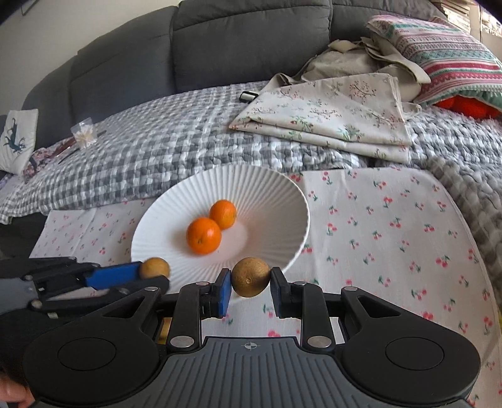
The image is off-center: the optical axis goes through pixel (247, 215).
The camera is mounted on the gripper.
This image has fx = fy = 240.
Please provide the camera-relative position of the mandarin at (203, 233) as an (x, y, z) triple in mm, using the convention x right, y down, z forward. [-55, 17, 262]
